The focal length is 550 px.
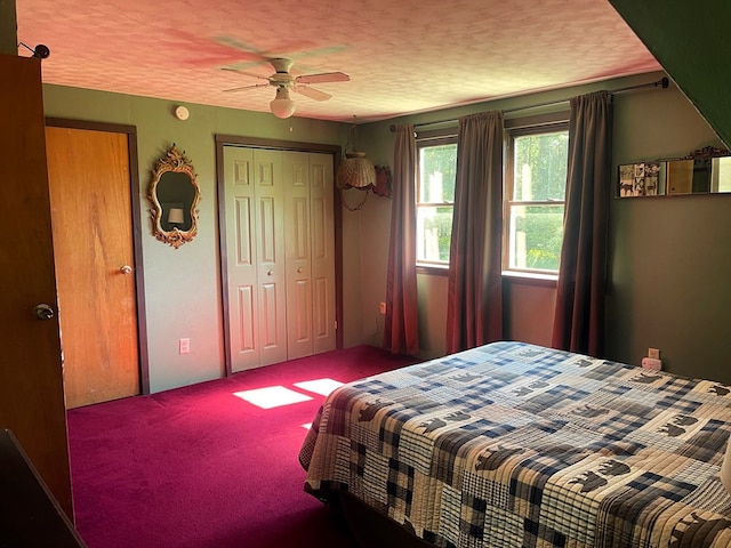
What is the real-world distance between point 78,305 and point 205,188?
1313 millimetres

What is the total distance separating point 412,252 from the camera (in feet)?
16.3

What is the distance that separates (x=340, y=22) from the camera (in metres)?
2.48

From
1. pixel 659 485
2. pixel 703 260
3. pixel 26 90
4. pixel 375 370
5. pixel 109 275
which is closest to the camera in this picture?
pixel 659 485

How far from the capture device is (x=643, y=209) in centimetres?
354

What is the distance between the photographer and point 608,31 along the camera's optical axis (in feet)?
8.68

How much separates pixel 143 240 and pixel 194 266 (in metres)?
0.48

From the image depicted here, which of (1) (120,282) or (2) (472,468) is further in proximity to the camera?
(1) (120,282)

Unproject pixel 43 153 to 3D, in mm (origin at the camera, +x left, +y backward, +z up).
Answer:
(1213, -2061, 455)

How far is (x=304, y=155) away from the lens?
16.8 ft

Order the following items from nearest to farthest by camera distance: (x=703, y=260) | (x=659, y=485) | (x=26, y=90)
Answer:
(x=659, y=485) → (x=26, y=90) → (x=703, y=260)

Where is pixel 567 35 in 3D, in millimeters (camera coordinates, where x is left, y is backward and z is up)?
(-1005, -2723, 1187)

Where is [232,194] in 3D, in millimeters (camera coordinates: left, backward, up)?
(1133, -4652, 676)

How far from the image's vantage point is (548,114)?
13.0 feet

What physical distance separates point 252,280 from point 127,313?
1.11 meters

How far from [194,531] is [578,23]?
115 inches

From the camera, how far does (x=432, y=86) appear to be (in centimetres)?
382

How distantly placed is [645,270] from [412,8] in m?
2.32

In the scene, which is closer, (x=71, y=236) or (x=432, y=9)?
(x=432, y=9)

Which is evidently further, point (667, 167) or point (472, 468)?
point (667, 167)

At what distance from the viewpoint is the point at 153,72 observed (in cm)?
334

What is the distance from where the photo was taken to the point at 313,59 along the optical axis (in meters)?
3.09

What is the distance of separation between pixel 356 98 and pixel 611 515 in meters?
3.47
